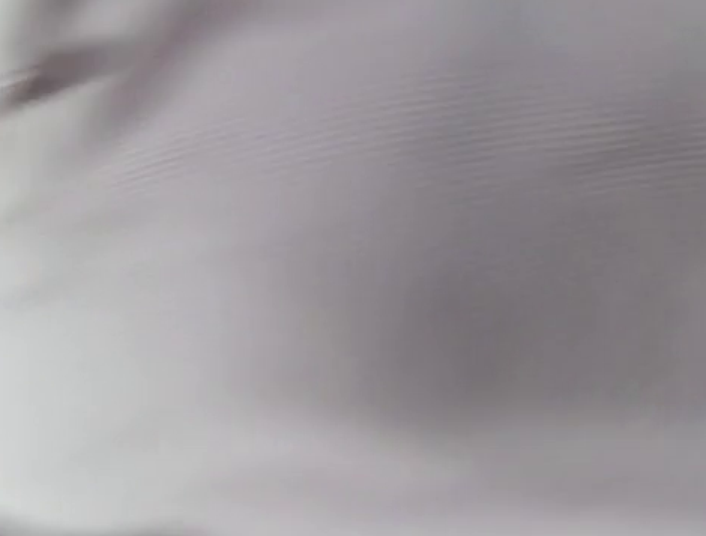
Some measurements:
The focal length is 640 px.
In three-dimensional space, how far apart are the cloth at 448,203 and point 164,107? Approximately 5.9 cm.
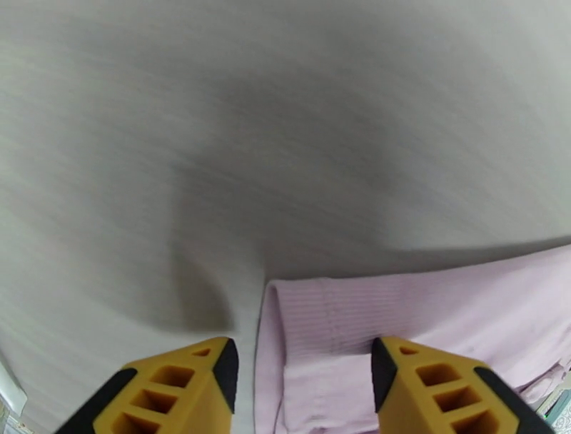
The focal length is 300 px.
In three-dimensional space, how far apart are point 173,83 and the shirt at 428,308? Approximately 11.6 cm.
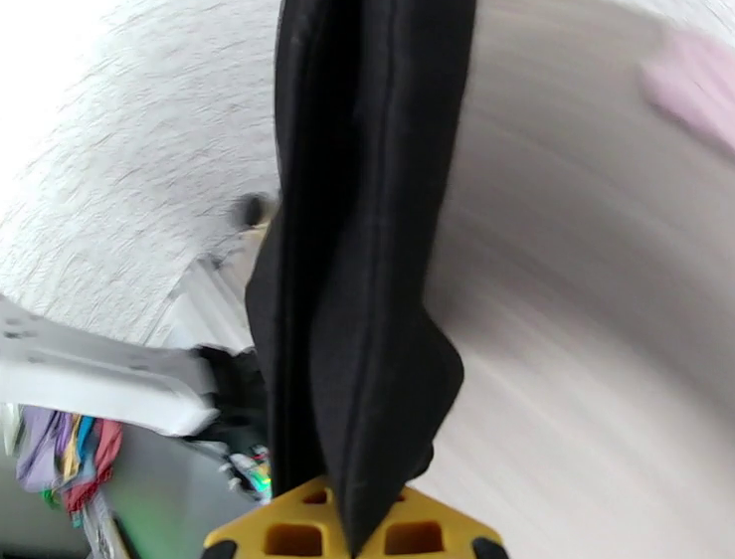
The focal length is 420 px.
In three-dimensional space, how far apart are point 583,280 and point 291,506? Approximately 35.2 cm.
